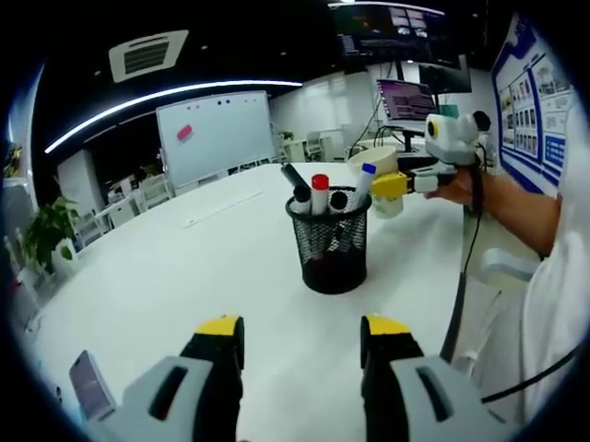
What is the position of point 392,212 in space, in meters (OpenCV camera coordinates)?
(0.132, -0.018, 0.264)

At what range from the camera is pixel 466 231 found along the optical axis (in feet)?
4.959

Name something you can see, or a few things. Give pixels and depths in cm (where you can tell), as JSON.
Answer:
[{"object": "whiteboard", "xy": [215, 136], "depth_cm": 119.3}, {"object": "phone", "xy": [89, 384]}, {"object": "white counter", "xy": [183, 267], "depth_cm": 29.9}, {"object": "black mesh pen holder", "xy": [330, 244]}]

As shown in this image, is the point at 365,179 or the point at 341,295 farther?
the point at 341,295

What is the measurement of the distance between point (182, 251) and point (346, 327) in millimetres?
354

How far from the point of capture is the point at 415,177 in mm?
209

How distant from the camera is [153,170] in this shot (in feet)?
14.369

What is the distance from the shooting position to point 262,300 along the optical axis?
8.48 inches

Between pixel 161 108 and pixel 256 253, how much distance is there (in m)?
1.317

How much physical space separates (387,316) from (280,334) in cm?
10.8

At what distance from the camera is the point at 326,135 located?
4.976 m

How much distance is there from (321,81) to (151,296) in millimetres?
5949

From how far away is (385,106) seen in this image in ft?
2.244

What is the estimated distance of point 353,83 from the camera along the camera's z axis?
12.701 ft

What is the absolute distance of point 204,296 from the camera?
0.230 metres

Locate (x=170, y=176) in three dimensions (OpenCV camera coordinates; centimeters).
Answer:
(-88.7, -32.3, 105.3)

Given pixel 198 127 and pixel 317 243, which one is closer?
pixel 317 243

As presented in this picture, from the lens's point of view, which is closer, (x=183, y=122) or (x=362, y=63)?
(x=183, y=122)
